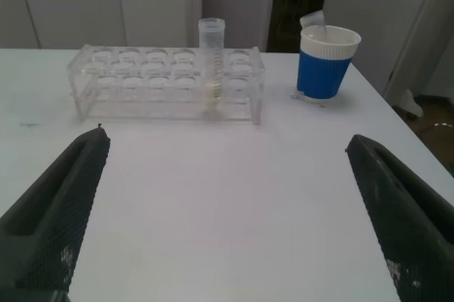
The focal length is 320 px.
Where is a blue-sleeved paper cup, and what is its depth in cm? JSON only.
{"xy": [328, 47], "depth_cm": 40.0}
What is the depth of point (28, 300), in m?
0.063
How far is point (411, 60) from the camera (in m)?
1.522
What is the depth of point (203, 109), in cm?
42.5
